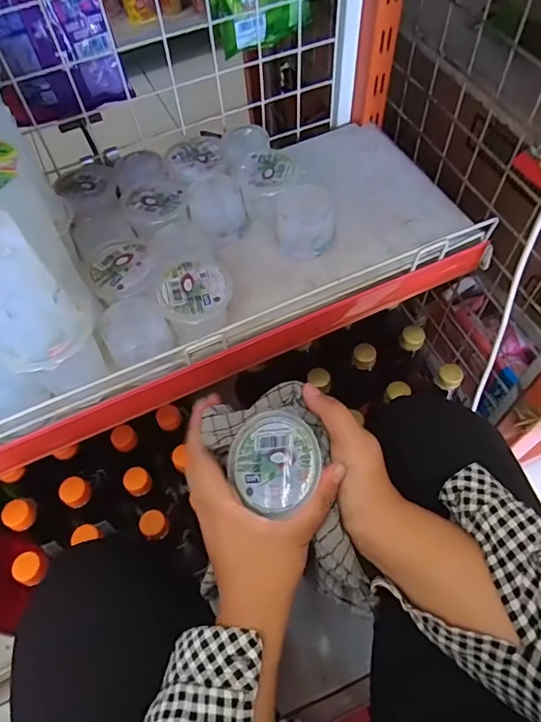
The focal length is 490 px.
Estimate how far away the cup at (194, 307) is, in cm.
46.1
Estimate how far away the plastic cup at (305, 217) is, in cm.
50.8
